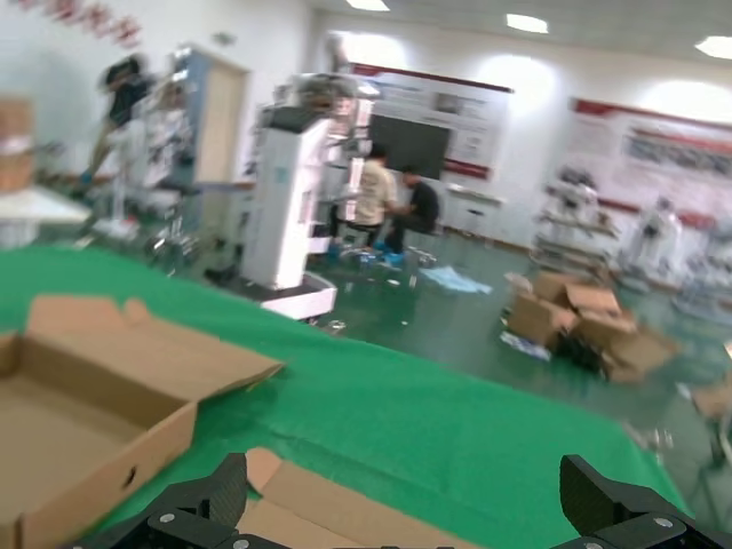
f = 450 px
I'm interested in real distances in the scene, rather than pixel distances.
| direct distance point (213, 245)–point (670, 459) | 12.0 feet. |
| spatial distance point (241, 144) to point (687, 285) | 22.1 feet. |
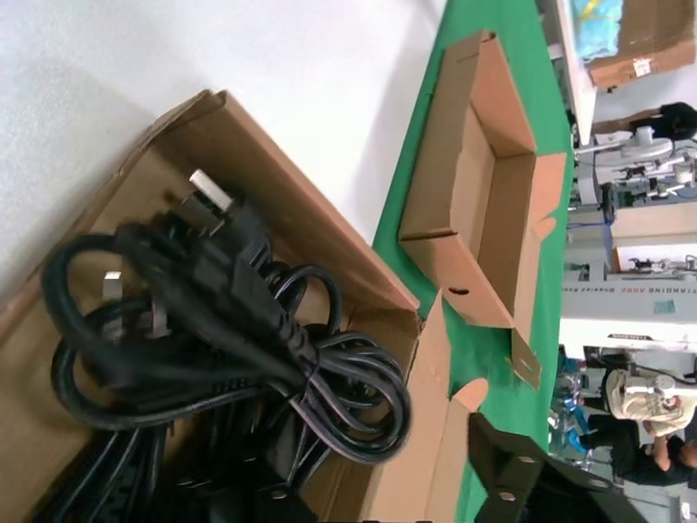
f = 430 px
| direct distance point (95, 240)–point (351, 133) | 0.7 feet. |
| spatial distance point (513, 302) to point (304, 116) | 1.0 feet. |
